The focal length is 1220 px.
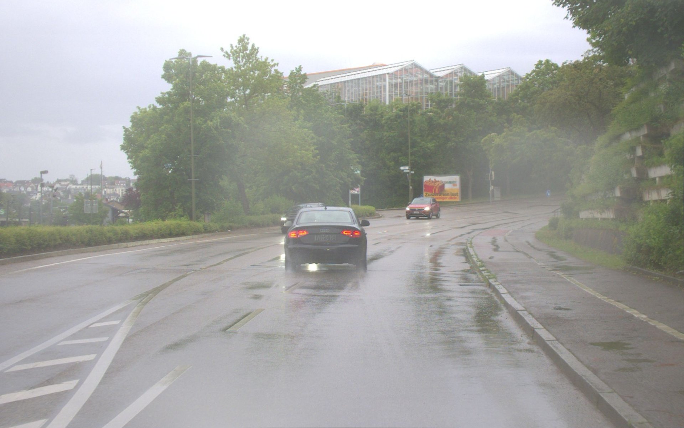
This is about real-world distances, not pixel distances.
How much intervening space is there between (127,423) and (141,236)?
3355 cm

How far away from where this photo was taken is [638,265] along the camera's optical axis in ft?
78.5

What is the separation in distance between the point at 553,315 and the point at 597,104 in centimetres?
3643

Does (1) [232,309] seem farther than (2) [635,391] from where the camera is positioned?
Yes

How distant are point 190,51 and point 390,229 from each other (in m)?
36.9

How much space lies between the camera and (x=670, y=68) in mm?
34396

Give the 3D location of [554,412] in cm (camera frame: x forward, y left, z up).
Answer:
(851, -149, -140)

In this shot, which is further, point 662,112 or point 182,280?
point 662,112

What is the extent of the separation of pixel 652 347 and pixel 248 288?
31.4 feet

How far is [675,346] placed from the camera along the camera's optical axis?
11330 millimetres

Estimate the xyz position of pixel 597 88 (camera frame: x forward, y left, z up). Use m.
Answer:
(49.89, -10.55, 4.90)

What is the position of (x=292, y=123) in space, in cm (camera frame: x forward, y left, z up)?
(6506, 250, 457)

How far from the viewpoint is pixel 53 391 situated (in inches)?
356

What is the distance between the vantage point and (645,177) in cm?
3321

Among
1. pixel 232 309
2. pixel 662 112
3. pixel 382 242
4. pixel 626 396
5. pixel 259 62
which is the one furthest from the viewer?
pixel 259 62

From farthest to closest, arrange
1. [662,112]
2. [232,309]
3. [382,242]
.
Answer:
[662,112] > [382,242] > [232,309]

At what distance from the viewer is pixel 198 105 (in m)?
57.5

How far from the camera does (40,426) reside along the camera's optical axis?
7.68 m

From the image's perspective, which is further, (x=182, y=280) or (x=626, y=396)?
(x=182, y=280)

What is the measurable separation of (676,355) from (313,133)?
58299mm

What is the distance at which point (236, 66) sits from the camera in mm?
59375

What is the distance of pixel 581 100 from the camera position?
49452 millimetres

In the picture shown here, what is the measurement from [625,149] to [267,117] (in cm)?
3191
